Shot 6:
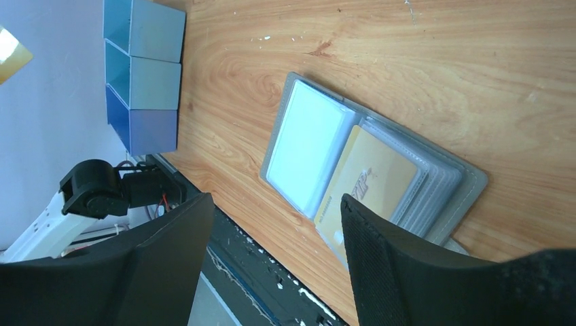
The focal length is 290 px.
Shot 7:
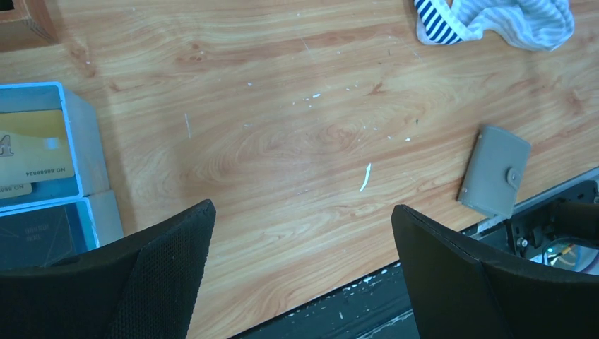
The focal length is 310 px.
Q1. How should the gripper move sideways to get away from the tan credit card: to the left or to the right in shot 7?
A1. right

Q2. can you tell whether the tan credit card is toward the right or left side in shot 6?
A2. right

